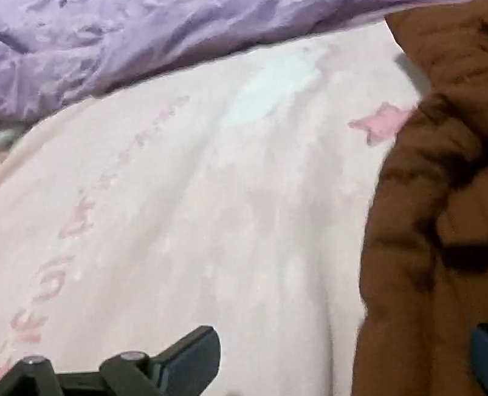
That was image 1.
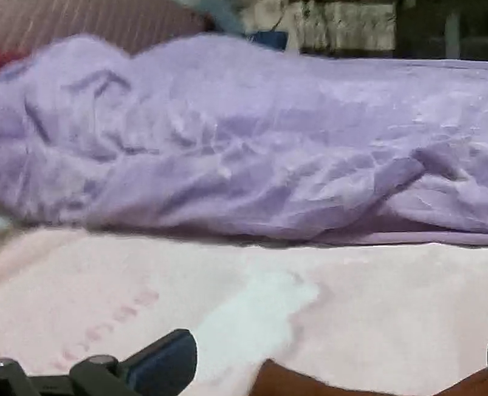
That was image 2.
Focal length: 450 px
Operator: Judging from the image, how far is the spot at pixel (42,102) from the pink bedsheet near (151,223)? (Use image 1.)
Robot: around 44.1 centimeters
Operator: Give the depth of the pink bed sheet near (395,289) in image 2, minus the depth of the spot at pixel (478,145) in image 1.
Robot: 13.3 centimeters
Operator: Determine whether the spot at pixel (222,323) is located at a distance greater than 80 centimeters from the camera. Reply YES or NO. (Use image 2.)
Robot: NO
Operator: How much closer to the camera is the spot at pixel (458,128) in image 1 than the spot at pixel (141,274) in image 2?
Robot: 21.1 centimeters
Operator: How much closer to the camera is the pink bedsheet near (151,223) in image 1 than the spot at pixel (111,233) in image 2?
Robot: 21.2 centimeters
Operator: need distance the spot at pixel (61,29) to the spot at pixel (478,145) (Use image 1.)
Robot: around 72.6 centimeters
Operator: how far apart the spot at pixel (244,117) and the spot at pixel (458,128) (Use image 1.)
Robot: around 19.4 centimeters
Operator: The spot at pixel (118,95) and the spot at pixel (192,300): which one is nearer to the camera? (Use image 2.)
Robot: the spot at pixel (192,300)
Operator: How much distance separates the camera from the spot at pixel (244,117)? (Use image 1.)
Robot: around 35.4 centimeters
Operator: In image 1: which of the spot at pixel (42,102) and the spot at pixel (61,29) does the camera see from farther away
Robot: the spot at pixel (61,29)
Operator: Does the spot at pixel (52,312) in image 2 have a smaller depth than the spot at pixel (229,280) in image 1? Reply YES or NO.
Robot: NO
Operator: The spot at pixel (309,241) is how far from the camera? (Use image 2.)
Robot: around 40.5 centimeters
